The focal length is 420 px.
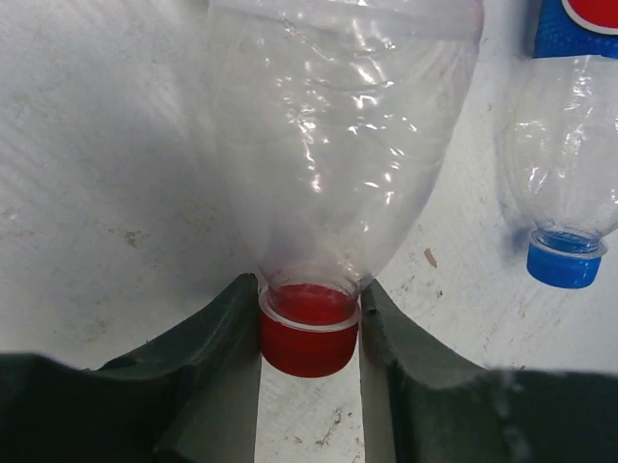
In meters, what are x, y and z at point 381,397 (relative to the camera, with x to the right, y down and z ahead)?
(0.013, 0.029, 0.071)

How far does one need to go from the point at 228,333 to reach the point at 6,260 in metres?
0.07

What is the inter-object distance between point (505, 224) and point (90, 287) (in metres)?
0.18

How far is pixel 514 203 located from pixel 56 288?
0.628 feet

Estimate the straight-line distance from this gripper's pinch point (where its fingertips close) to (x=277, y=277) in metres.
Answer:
0.03

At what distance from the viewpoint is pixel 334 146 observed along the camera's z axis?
0.13 m

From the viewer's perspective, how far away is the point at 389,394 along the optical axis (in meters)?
0.06

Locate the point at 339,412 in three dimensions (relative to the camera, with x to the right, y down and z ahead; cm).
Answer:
(1.5, 8.5, 19.5)

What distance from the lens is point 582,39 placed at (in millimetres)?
138

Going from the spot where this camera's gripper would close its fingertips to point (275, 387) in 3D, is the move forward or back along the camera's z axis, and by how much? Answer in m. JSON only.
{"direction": "forward", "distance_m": 0.024}

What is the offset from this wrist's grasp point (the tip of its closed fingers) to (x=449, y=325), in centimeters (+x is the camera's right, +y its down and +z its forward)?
(7.1, 2.9, 5.9)

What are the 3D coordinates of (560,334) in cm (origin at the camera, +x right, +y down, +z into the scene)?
(16.2, 6.6, 26.0)

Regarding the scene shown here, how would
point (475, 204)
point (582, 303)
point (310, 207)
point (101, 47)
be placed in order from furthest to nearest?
point (582, 303) > point (475, 204) > point (310, 207) > point (101, 47)

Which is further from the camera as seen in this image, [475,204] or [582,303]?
[582,303]

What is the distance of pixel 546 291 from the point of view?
237 millimetres

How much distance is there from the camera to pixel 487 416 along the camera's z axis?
0.03 m

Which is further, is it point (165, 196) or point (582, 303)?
point (582, 303)

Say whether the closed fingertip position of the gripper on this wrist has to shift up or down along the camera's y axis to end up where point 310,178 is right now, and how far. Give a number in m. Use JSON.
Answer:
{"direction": "up", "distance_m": 0.035}

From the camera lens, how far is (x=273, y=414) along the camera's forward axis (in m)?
0.18

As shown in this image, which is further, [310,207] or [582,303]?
[582,303]

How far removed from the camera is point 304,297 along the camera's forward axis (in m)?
0.12

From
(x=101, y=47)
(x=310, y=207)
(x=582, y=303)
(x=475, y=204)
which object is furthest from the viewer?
(x=582, y=303)

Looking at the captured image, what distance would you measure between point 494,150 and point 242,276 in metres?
0.12

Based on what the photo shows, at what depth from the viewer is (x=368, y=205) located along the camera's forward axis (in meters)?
0.14

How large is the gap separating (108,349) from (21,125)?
0.238 feet

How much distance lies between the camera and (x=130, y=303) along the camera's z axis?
0.14 metres

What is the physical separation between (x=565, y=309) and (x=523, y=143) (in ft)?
0.44
